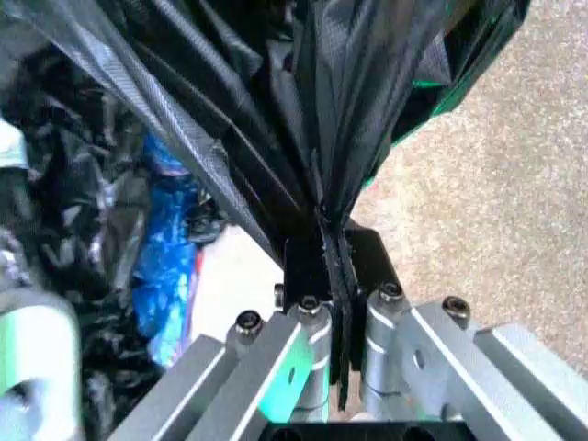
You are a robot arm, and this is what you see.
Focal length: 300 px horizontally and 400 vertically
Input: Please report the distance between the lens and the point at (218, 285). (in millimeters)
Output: 633
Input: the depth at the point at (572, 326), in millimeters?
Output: 285
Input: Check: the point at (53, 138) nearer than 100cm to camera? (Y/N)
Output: Y
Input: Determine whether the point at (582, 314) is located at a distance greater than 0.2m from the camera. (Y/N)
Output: Y
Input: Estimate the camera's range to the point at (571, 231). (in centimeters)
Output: 29.4
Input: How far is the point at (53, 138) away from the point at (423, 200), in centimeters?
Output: 56.6
